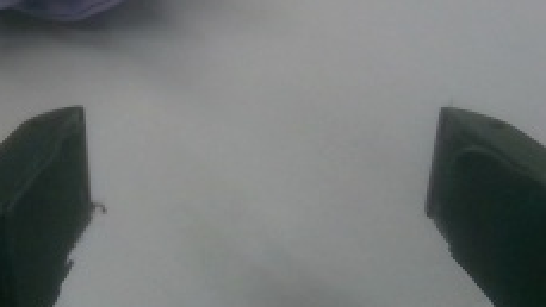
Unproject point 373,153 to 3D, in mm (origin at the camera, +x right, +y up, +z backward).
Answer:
(32, 0, -175)

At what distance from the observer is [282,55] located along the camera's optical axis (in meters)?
0.202

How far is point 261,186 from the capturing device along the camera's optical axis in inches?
6.61

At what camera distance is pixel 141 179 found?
0.169m

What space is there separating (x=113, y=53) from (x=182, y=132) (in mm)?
53

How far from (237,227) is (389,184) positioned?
50 mm

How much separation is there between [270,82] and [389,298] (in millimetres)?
87

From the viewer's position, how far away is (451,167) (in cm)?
9.5

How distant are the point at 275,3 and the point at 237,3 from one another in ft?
0.055

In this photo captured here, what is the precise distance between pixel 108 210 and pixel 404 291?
3.55 inches

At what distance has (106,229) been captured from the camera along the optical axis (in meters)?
0.158

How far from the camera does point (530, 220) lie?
78mm

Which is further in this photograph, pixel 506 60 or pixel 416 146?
pixel 506 60

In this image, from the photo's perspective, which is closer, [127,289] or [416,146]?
[127,289]

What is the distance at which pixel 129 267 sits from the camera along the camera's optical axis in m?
0.151

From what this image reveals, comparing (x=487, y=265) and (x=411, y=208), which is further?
(x=411, y=208)

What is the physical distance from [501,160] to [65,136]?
0.069m

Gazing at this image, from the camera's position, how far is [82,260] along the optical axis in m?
0.152

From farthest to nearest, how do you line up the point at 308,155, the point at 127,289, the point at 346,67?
the point at 346,67 → the point at 308,155 → the point at 127,289

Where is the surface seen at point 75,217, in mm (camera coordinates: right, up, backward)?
(-35, -11, -89)

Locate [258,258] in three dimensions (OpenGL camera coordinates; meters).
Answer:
(-0.005, -0.030, -0.154)

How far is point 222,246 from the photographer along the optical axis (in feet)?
0.511

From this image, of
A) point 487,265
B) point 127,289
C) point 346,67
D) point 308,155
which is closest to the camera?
point 487,265
